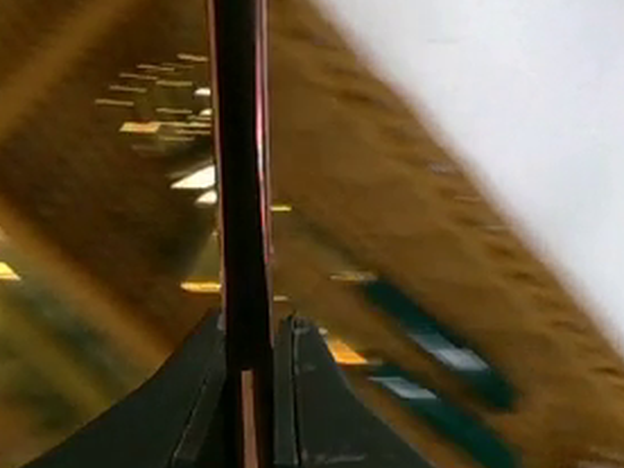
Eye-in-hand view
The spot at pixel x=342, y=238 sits 0.313 metres from the camera.
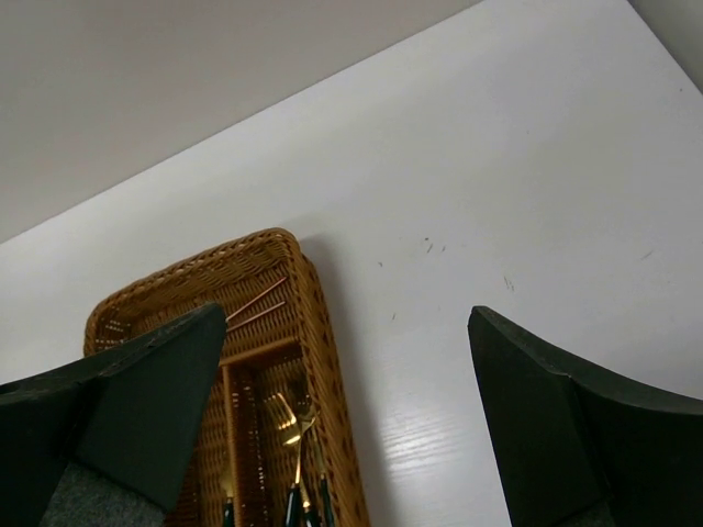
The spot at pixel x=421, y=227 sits 0.468 metres from the camera.
